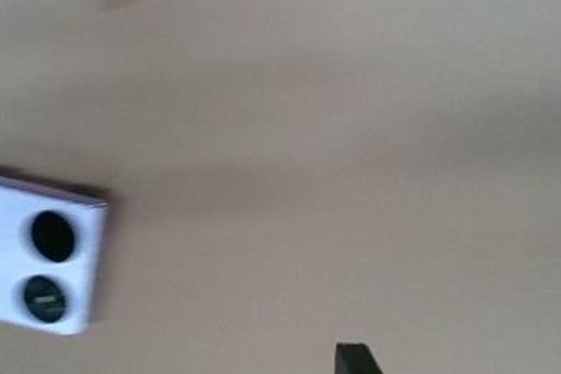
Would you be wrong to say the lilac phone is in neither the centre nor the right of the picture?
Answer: no
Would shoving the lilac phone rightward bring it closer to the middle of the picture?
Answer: yes
